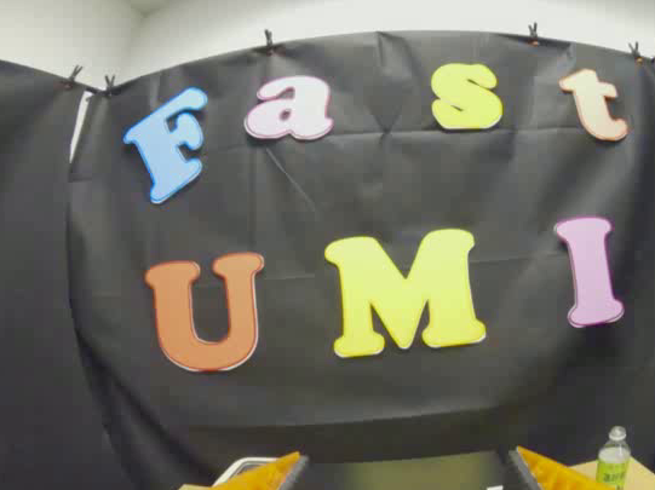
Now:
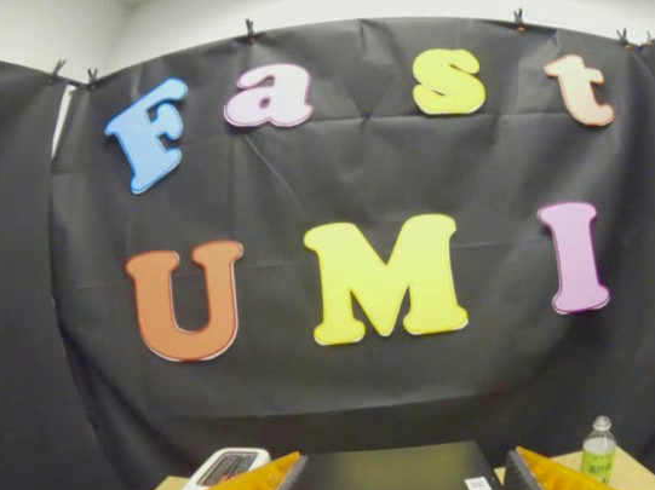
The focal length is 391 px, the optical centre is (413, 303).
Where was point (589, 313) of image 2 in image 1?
[603, 327]
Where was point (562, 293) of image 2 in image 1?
[577, 307]
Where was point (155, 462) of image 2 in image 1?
[172, 471]
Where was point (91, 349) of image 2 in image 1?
[108, 356]
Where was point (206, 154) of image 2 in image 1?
[226, 165]
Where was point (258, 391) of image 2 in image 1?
[278, 401]
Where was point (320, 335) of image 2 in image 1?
[340, 348]
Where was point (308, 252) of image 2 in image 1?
[328, 265]
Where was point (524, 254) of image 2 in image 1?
[541, 269]
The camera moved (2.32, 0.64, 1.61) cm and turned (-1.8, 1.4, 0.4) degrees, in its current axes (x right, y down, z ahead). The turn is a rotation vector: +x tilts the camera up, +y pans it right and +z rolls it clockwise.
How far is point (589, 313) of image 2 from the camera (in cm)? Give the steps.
In image 1: (603, 327)
Lens distortion: too large to triangulate
Depth ~ 96.1 cm
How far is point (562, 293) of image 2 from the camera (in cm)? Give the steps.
In image 1: (577, 307)
Lens distortion: too large to triangulate
Depth ~ 94.8 cm
